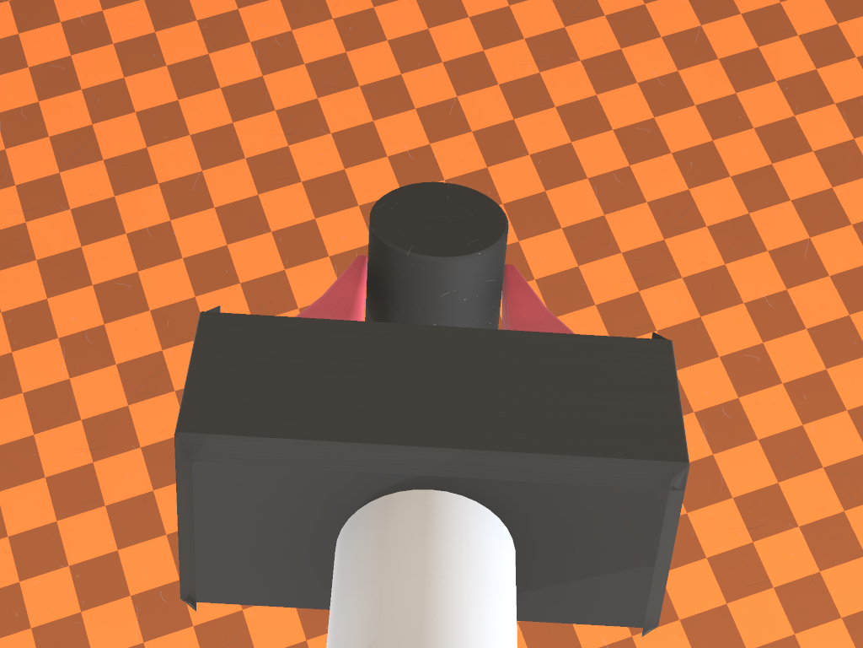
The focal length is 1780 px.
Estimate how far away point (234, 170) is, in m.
1.689
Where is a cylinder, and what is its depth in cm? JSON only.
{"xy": [436, 257], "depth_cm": 51.7}
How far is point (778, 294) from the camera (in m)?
1.626
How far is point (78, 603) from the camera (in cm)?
149.4
